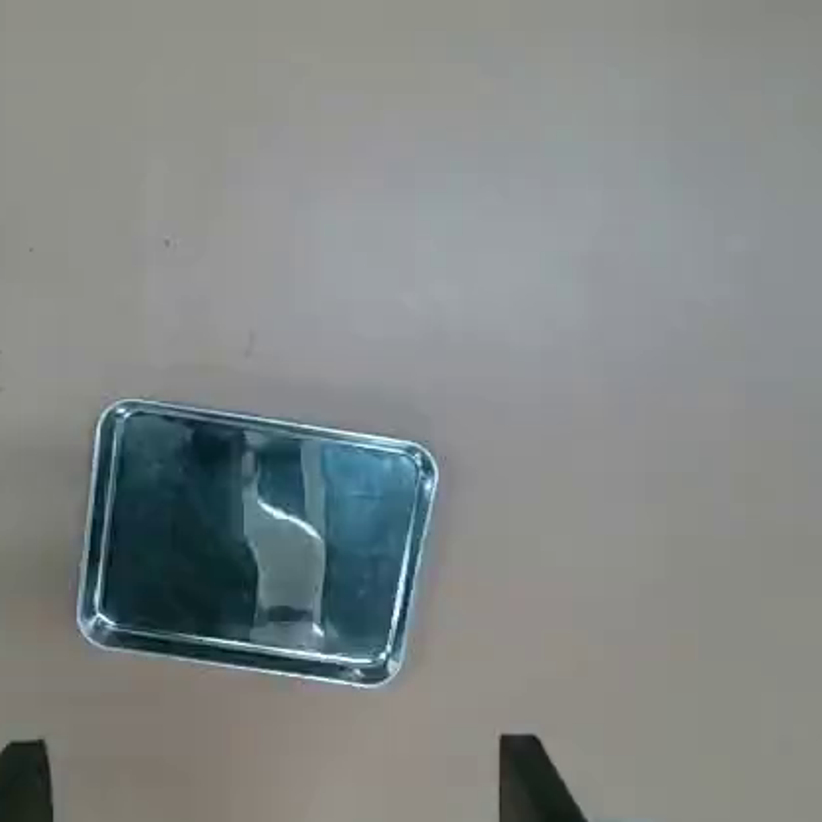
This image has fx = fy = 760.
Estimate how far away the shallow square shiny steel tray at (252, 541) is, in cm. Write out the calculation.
Real size ≈ 26.7 cm
Edge pixels: (89, 519), (418, 567)
Apparent size = √((418 - 89)² + (567 - 519)²) = 332 px
Depth = focal length × real size / apparent size = 760 × 26.7 / 332 = 61.1 cm
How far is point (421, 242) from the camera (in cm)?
57.4
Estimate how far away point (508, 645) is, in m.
0.631
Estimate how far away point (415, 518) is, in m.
0.609
